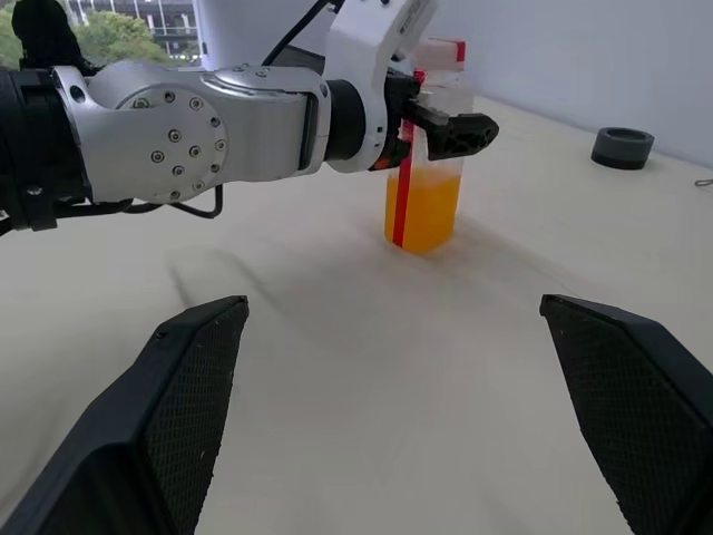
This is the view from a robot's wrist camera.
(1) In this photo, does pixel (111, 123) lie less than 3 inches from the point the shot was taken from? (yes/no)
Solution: no
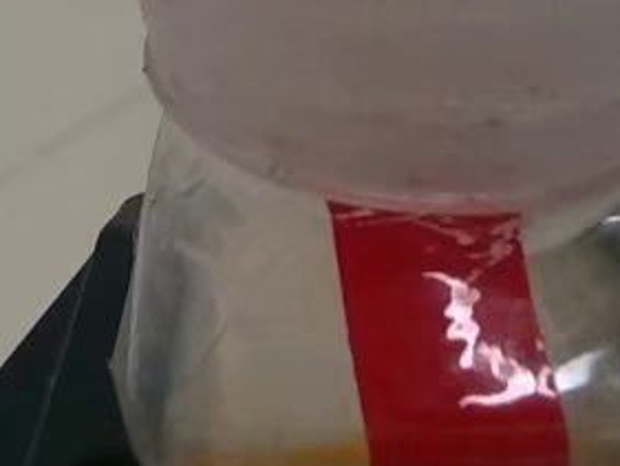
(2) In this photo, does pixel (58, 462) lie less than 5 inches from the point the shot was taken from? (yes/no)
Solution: yes
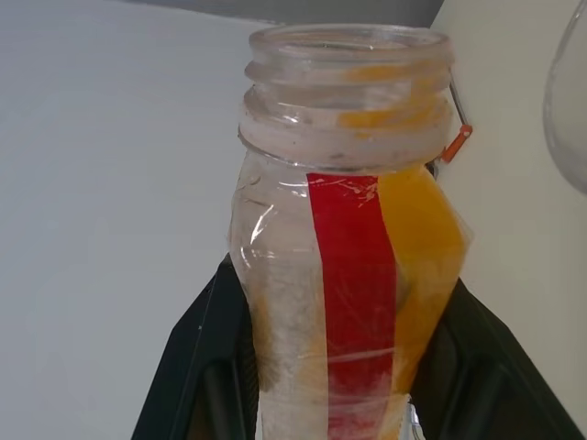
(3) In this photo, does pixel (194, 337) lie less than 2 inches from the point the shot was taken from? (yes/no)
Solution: no
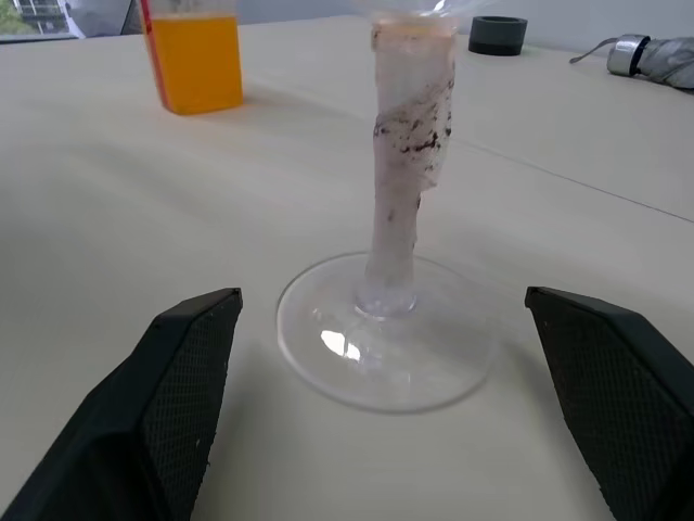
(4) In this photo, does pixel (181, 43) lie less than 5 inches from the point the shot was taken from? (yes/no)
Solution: no
